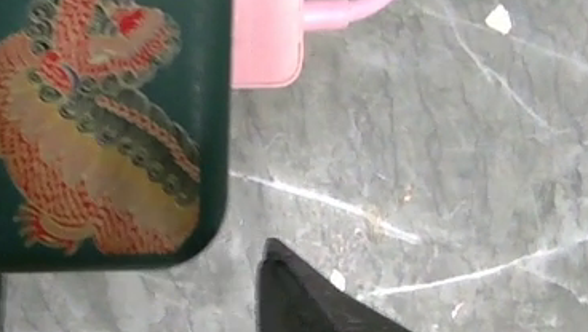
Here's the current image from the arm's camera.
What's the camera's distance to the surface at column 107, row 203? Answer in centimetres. Depth: 7.9 centimetres.
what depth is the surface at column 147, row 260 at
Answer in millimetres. I'd estimate 83 millimetres.
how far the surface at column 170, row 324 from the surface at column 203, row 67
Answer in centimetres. approx 16.5 centimetres
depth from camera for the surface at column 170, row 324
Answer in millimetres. Close to 230 millimetres.
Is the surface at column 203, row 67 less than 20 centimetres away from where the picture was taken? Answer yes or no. yes
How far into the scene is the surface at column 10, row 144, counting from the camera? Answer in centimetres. Somewhere near 7.5 centimetres.
